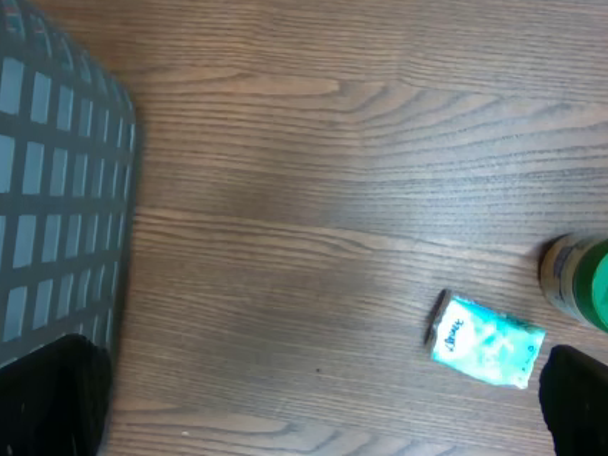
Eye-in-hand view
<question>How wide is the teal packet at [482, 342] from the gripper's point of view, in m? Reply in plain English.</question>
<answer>To fit around the teal packet at [482, 342], the fingers should spread 0.049 m.</answer>
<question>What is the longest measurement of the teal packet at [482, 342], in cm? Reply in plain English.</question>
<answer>The length of the teal packet at [482, 342] is about 7.8 cm.</answer>
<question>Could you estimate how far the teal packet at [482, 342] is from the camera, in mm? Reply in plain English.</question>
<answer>Relative to the camera, the teal packet at [482, 342] sits at a depth of 343 mm.</answer>
